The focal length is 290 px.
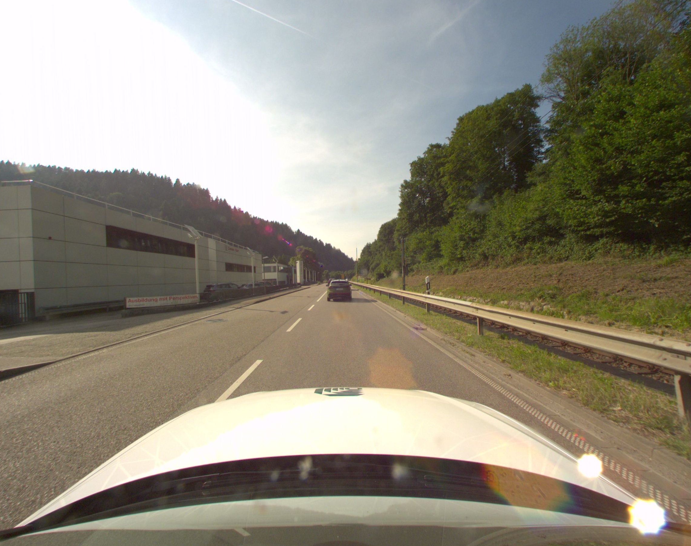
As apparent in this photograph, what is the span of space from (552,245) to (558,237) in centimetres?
98

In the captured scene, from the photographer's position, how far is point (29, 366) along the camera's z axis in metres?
4.95

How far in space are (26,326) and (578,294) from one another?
25547 mm

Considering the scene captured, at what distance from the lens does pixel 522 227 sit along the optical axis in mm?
22005

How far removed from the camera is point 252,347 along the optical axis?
649 centimetres

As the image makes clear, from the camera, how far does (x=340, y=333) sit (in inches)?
321

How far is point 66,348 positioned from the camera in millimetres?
6372

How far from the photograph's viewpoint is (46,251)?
15.3 metres

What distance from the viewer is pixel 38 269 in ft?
48.4

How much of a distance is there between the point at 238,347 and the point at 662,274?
15735mm

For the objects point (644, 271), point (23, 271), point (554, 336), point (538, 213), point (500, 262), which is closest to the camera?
point (554, 336)

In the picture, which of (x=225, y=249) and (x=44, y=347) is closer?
(x=44, y=347)

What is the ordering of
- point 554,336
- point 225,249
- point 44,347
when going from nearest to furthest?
point 554,336 < point 44,347 < point 225,249

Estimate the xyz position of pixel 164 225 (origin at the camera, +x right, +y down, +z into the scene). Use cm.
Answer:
(-1634, -414, 2569)

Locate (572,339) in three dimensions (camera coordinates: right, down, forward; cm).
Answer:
(300, 87, 399)

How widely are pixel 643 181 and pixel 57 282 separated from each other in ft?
97.5

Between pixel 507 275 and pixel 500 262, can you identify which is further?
pixel 500 262

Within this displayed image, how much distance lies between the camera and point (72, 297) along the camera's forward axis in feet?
54.7

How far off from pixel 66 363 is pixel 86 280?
16607 mm

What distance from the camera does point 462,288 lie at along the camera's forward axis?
85.7 ft

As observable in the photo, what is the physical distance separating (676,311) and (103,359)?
15.9 meters

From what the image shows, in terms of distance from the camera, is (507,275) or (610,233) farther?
(507,275)

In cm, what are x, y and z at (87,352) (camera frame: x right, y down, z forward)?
(-555, 170, 604)
